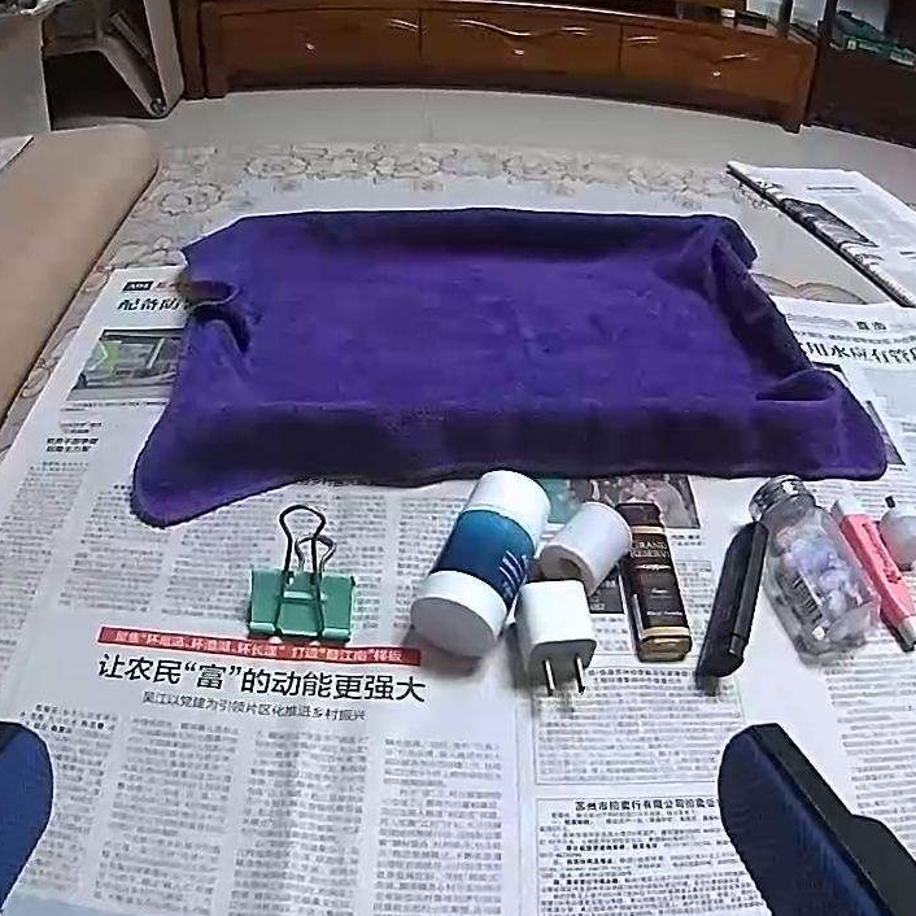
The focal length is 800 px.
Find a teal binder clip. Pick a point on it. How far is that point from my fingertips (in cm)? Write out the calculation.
Where the fingertips would meet: pixel (385, 711), depth ≈ 13.1 cm
Teal binder clip: pixel (302, 605), depth ≈ 32.7 cm
Ahead = object depth - fingertip depth = 32.7 - 13.1 = 19.6 cm
Right of the fingertips ≈ -3.4 cm
Down from the fingertips ≈ 0.7 cm
Total distance = sqrt(ahead^2 + right^2 + down^2) = sqrt(19.6^2 + (-3.4)^2 + 0.7^2) = 19.9 cm
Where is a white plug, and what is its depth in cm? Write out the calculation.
Position in the image: (554, 628)
Opposite edges: (550, 580), (560, 681)
Apparent span = sqrt((560 - 550)^2 + (681 - 580)^2) = 101 px
Physical span ≈ 4.0 cm
Depth = focal length * physical span / apparent span = 800 * 4.0 / 101 = 31.7 cm
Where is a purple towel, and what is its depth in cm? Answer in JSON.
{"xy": [402, 347], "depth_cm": 44.9}
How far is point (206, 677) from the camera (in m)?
0.307
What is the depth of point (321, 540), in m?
0.356
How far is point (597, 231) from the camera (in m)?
0.509
